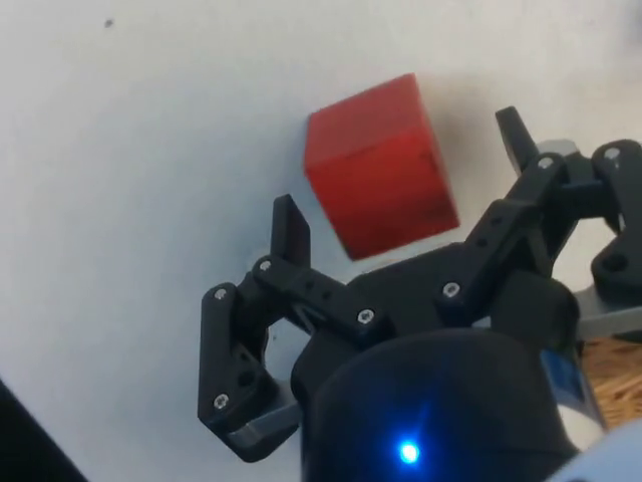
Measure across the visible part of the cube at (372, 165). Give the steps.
True span ~ 6.7 cm
Endpoints: (350, 97), (400, 245)
Apparent span = sqrt((400 - 350)**2 + (245 - 97)**2) = 156 px
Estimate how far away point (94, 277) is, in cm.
33.3
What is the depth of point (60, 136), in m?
0.28
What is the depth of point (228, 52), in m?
0.26
